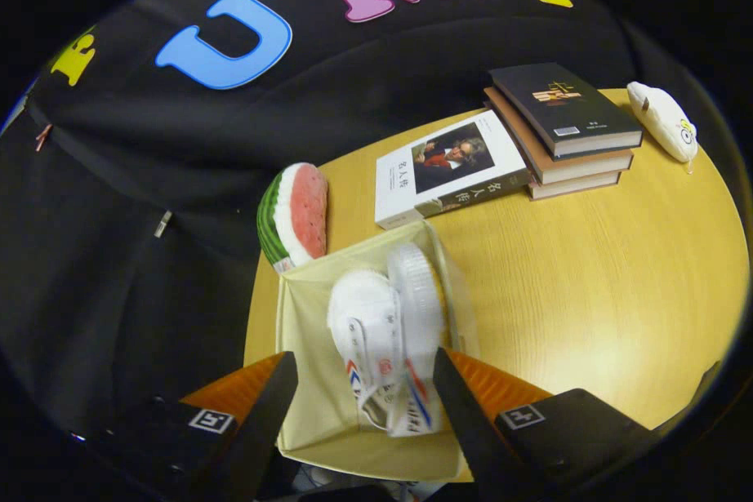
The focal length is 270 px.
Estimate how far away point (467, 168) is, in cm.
37.6
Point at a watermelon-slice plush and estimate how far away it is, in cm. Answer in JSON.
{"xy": [293, 205], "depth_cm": 50.5}
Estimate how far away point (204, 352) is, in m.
0.803
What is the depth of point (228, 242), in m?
1.032
